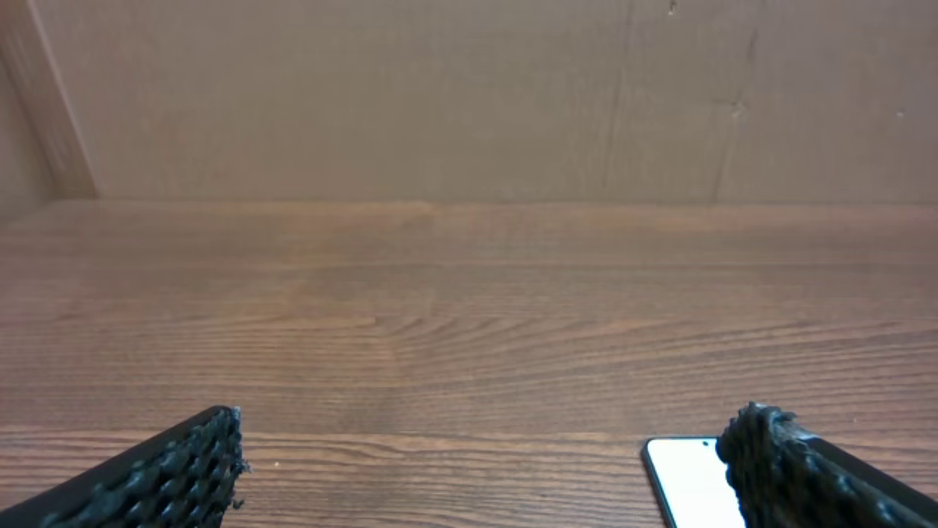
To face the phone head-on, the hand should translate 125 mm to the right and 153 mm down.
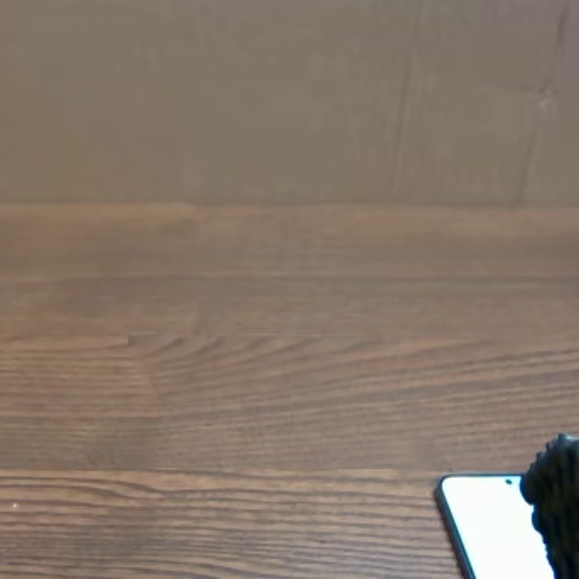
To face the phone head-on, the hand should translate 124 mm to the right and 154 mm down.
